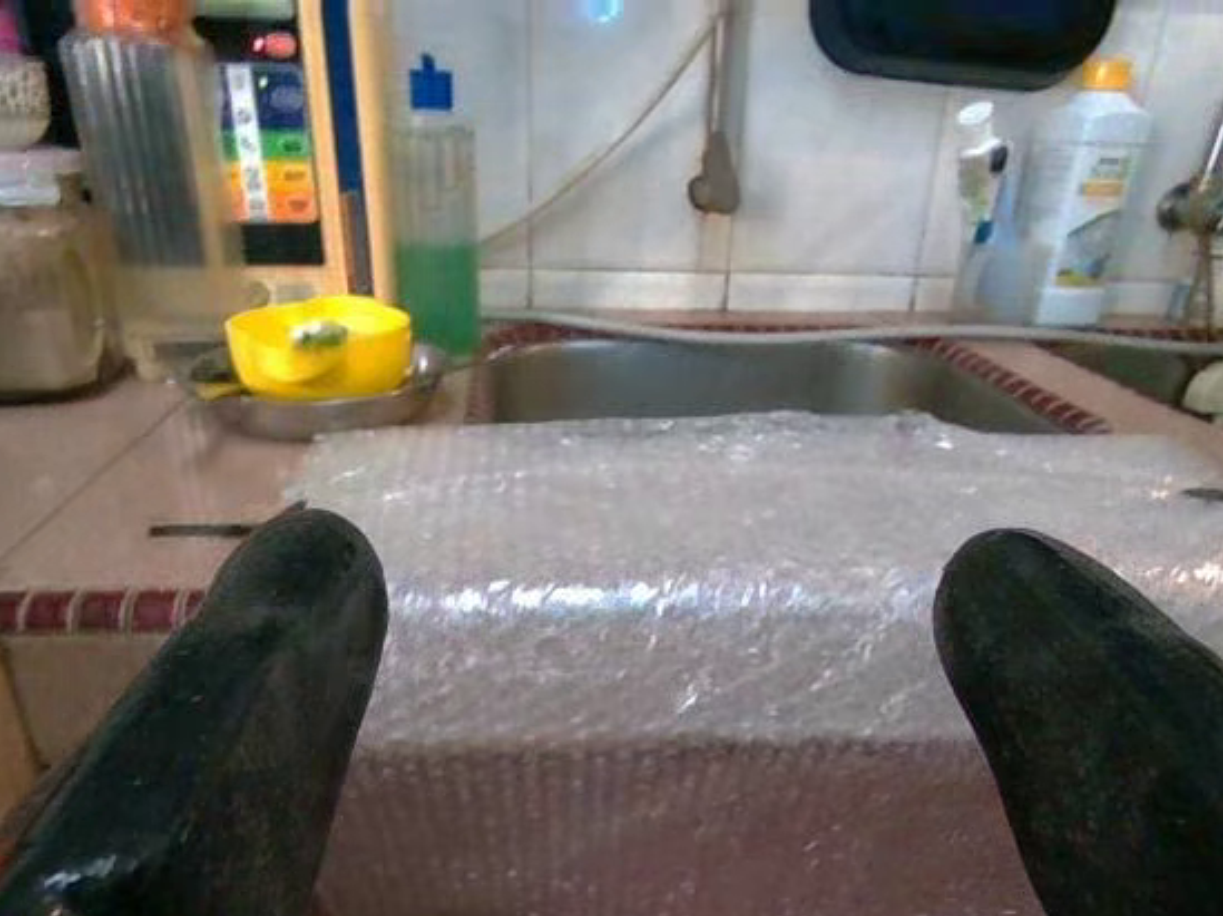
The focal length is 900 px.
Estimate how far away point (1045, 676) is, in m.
0.08
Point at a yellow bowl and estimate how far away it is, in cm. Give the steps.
Pixel: (366, 362)
Edges: (233, 358), (408, 339)
Span in pixels = √((408 - 233)² + (358 - 339)²) = 176 px
Physical span ≈ 9.7 cm
Distance = focal length × physical span / span in pixels = 900 × 9.7 / 176 = 49.6 cm
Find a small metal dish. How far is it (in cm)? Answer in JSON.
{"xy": [263, 417], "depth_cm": 49.6}
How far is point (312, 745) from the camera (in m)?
0.08
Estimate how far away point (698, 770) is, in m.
0.37
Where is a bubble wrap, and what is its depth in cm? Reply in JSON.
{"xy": [673, 819], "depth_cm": 39.2}
